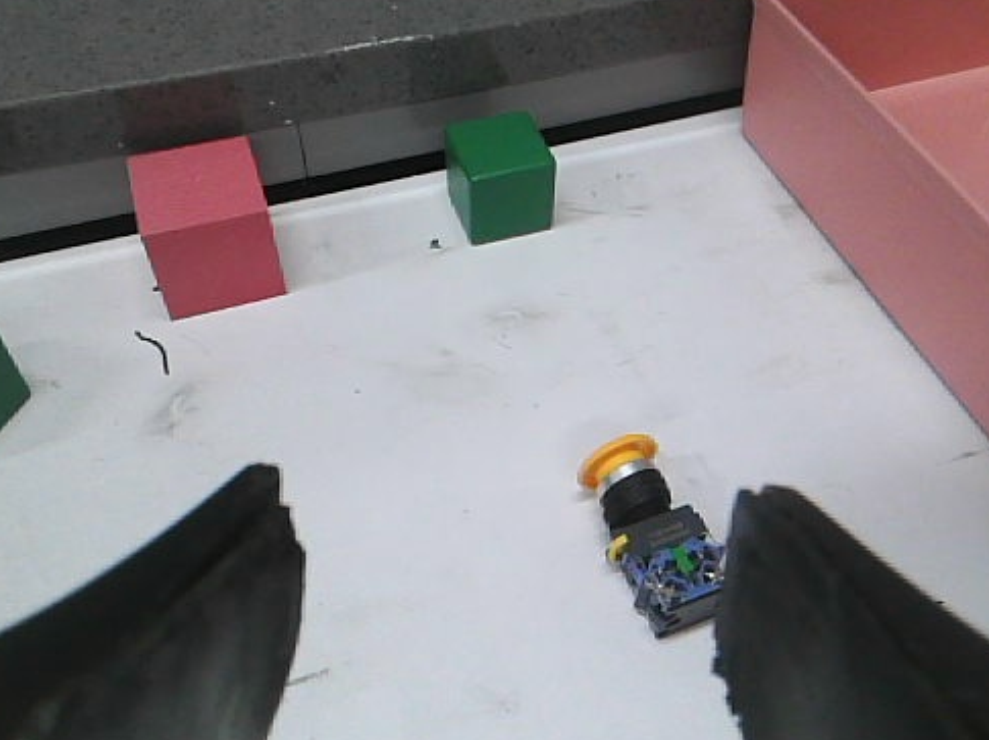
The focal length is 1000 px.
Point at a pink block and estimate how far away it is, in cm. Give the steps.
Location: (198, 198)
Opposite edges: (186, 147), (224, 308)
Size in the image = √((224 − 186)² + (308 − 147)²) = 165 px
Real size ≈ 8.3 cm
Depth = focal length × real size / size in the image = 1000 × 8.3 / 165 = 50.3 cm
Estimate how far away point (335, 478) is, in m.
0.45
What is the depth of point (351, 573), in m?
0.42
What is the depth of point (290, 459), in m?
0.46
